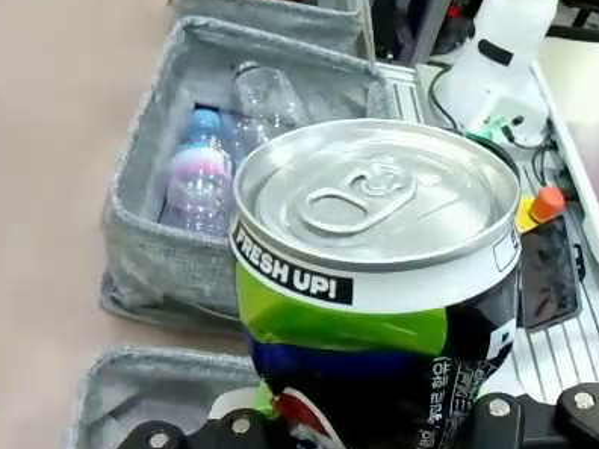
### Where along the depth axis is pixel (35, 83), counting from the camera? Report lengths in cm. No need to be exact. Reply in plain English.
55 centimetres.

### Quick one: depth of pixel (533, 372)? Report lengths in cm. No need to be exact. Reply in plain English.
I'd say 59 centimetres.

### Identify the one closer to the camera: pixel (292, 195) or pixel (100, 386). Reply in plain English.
Going with pixel (292, 195).

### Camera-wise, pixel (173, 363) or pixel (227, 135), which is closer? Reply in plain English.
Pixel (173, 363) is closer to the camera.

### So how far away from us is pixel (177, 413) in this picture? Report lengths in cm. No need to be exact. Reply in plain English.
It's 36 centimetres away.

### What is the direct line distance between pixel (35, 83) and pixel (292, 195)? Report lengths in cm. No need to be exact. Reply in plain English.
Somewhere around 56 centimetres.

